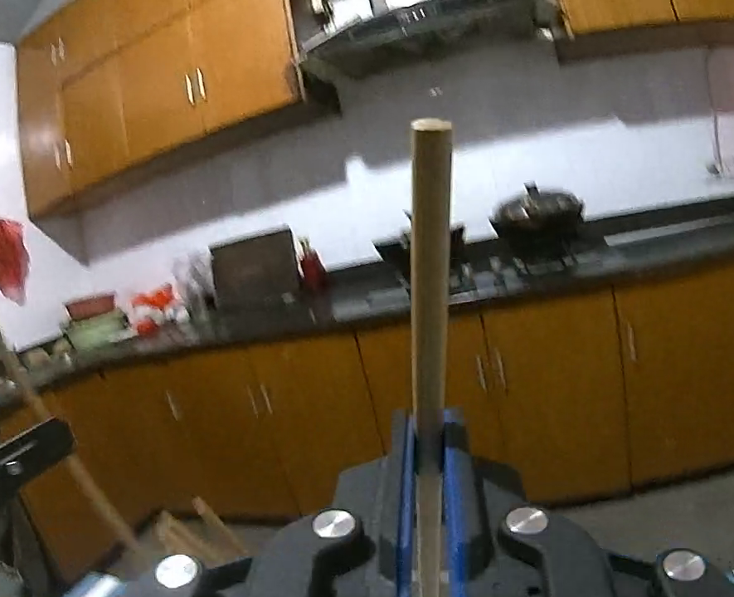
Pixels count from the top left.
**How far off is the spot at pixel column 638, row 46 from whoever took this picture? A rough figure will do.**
150 centimetres

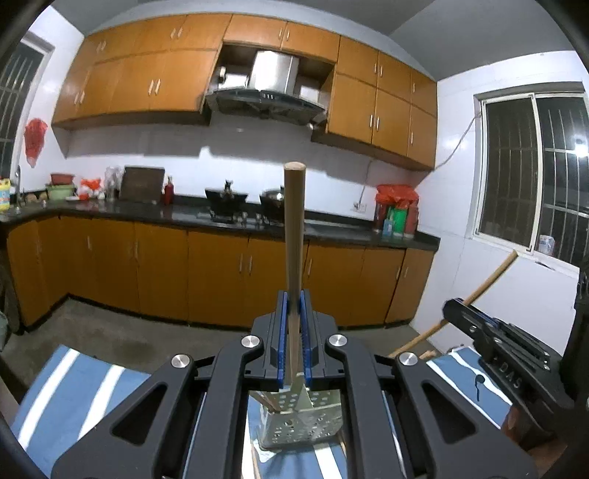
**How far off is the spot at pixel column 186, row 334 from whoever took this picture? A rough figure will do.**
134 centimetres

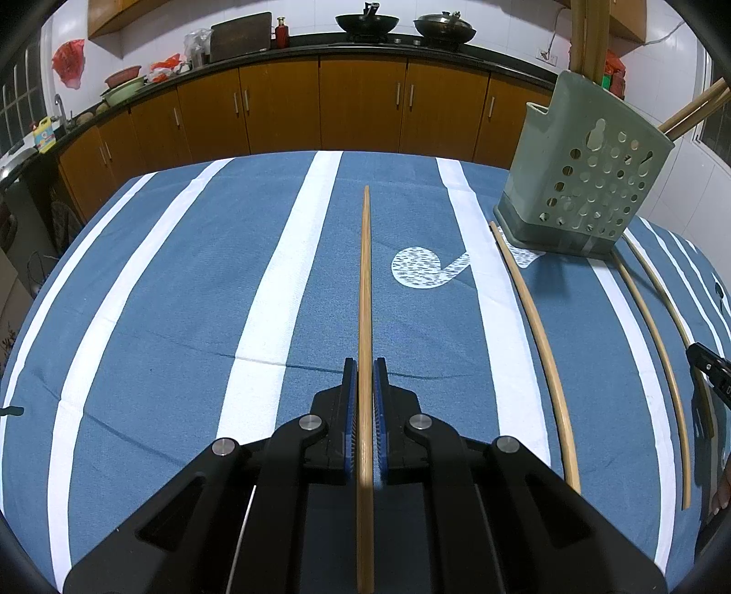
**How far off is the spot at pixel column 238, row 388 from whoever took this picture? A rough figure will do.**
12 centimetres

